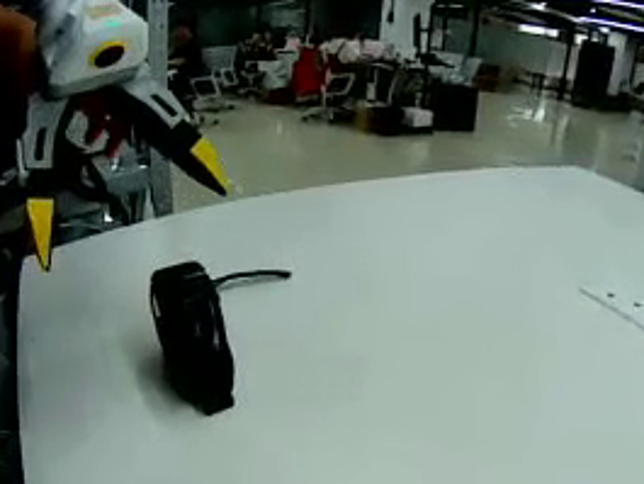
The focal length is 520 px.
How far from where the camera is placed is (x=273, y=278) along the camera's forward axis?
0.547 m

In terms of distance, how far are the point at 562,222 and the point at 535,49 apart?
5.989 metres

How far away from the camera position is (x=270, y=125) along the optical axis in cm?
495.5

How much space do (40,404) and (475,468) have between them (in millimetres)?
341

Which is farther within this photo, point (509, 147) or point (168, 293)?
point (509, 147)

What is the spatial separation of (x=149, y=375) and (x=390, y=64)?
4870 mm

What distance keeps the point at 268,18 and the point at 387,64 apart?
2.277 metres

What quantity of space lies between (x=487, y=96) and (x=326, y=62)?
204.6 centimetres

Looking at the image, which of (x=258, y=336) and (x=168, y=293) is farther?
(x=258, y=336)

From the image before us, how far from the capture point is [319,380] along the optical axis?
389 millimetres

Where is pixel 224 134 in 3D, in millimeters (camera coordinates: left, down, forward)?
(904, -1007, 4644)

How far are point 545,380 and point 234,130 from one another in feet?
15.301

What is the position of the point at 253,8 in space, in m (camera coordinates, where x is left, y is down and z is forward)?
(0.972, -3.092, 6.242)

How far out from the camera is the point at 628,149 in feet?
15.786

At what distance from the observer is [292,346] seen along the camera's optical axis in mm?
430

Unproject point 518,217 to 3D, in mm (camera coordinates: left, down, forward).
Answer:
(-299, -46, 754)

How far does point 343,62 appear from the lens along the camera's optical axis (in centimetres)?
500.8

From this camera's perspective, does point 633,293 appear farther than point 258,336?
Yes

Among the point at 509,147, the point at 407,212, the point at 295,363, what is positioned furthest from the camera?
the point at 509,147

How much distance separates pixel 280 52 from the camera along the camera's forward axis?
18.430ft

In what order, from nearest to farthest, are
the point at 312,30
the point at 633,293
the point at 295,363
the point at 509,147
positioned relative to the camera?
the point at 295,363
the point at 633,293
the point at 509,147
the point at 312,30

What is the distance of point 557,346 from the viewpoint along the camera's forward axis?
1.421 feet

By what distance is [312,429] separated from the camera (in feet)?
1.111
